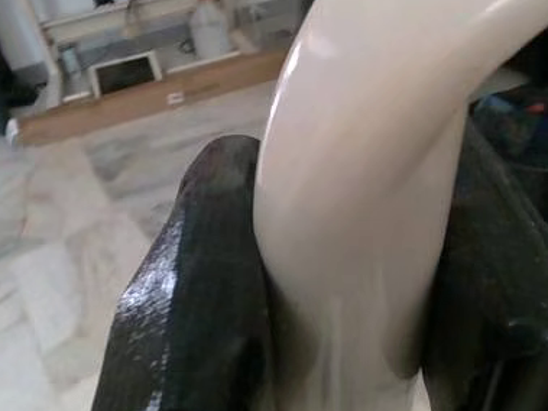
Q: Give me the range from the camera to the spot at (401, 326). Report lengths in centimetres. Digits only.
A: 7.0
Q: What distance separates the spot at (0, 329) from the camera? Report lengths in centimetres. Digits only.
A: 119.1
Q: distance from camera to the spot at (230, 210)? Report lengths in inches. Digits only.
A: 2.9
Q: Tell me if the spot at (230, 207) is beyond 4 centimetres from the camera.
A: yes
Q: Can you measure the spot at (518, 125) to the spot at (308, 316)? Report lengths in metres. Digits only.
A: 1.043
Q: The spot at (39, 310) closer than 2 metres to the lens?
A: yes
